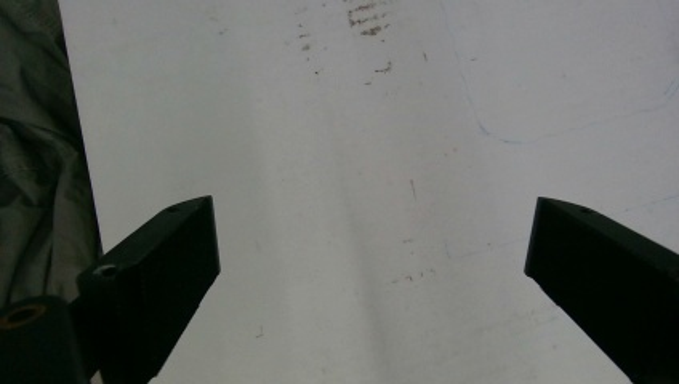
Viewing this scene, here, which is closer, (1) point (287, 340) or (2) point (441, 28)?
(1) point (287, 340)

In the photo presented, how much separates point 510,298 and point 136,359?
0.260 meters

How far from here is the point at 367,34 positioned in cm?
27.6

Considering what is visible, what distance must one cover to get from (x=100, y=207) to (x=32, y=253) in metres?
0.172

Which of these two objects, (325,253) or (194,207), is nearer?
(194,207)

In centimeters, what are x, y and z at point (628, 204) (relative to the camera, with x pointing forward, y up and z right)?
(26.7, -0.9, 22.5)

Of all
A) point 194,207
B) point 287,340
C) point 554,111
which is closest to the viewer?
point 194,207

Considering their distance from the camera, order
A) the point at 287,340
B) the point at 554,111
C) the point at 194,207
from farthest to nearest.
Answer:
the point at 554,111, the point at 287,340, the point at 194,207

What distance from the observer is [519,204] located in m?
0.266

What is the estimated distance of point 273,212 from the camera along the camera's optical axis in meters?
0.262

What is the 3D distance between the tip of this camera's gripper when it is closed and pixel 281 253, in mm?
160

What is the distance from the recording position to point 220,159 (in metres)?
0.265

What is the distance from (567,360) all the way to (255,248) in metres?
0.246

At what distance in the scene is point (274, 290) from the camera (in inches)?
10.10

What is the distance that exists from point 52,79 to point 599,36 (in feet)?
1.749

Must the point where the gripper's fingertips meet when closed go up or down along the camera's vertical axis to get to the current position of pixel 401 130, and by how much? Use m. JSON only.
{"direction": "up", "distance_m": 0.057}

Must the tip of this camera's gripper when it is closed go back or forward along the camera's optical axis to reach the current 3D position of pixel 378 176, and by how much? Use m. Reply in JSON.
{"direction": "forward", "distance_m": 0.154}

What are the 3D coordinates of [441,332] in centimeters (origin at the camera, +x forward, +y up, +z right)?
(25.6, -10.3, 7.6)

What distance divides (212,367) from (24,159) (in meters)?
0.315

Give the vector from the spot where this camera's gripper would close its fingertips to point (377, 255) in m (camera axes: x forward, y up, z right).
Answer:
(0.148, -0.038, 0.020)

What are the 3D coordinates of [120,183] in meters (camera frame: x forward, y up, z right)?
(0.261, 0.007, -0.164)

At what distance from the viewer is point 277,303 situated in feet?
0.838

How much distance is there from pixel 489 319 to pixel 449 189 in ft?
0.330

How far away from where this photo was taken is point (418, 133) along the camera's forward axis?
270 mm

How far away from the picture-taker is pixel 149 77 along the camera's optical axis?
26.9cm

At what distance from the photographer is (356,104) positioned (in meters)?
0.271
